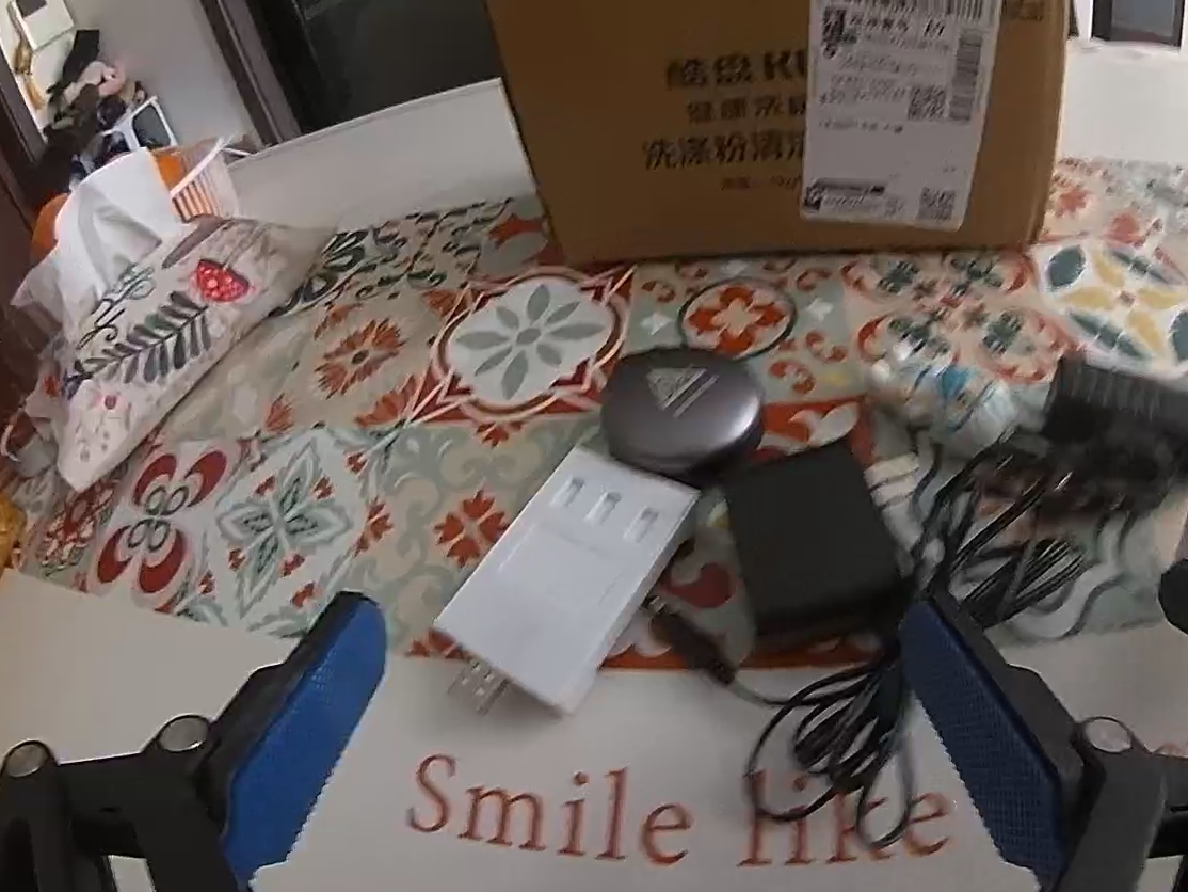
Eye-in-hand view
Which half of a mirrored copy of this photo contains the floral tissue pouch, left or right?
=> right
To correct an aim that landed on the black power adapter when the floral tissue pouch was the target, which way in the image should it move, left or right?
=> left
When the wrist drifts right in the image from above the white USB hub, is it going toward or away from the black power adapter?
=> toward
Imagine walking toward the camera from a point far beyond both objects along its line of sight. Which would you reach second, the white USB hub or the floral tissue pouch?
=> the white USB hub
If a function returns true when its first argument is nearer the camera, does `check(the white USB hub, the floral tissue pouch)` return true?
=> yes
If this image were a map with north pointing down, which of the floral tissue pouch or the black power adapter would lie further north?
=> the black power adapter
